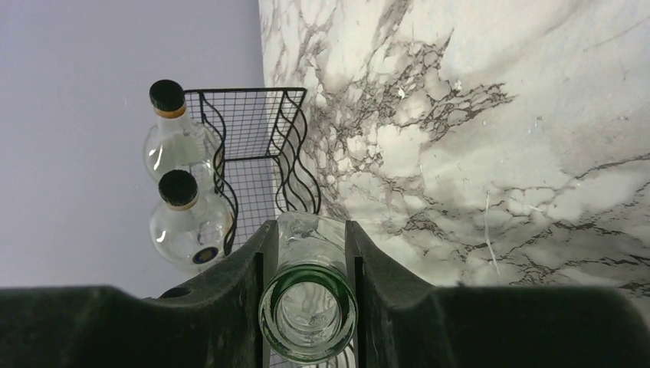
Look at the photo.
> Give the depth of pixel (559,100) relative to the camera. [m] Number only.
0.135
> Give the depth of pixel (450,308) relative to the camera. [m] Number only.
0.039
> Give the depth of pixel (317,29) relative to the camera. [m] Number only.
0.374
